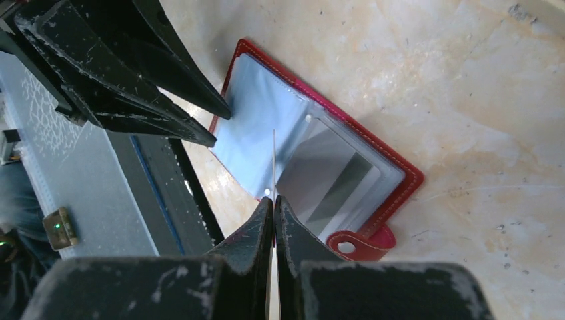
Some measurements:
[request] Is it the spot at pixel x=512, y=220 or the spot at pixel x=336, y=95 that's closer to the camera? Reply in plain English.
[reply] Should be the spot at pixel x=512, y=220.
[request] How far back from the lens is the spot at pixel x=255, y=49 (cm)? Roughly is fine. Reply in plain English.
[reply] 21 centimetres, roughly.
[request] For this image, determine the depth of the spot at pixel x=424, y=109. Use cm. Roughly is fine. Reply in plain English.
[reply] The spot at pixel x=424, y=109 sits about 15 centimetres away.
[request] Say the depth of the spot at pixel x=90, y=127. Use cm. Roughly is fine. Reply in plain English.
[reply] Its depth is about 40 centimetres.
[request] Taking depth into account, what's the distance between the spot at pixel x=423, y=109 and the spot at pixel x=340, y=122 (cm)? Roughly is fine. Reply in plain English.
[reply] roughly 5 centimetres
[request] Distance of the spot at pixel x=423, y=109 from the lens (cm)? Roughly is fine. Reply in plain English.
[reply] The camera is 15 centimetres from the spot at pixel x=423, y=109.
